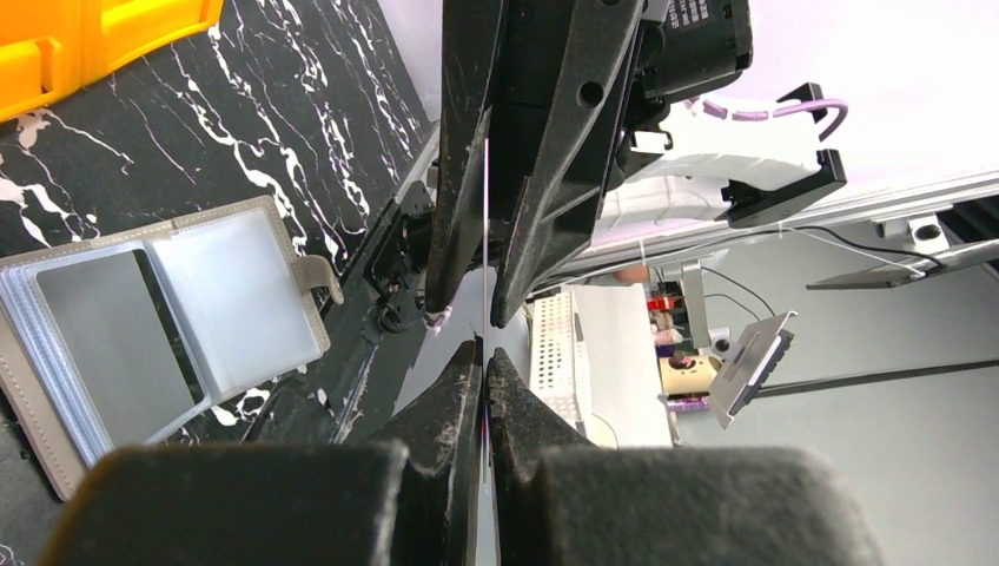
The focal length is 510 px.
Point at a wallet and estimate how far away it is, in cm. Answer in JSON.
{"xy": [160, 313], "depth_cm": 25.8}
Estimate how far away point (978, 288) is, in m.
2.995
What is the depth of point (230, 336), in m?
0.287
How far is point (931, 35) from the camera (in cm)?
62.4
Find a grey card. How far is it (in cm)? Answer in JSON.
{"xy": [130, 360], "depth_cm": 23.7}
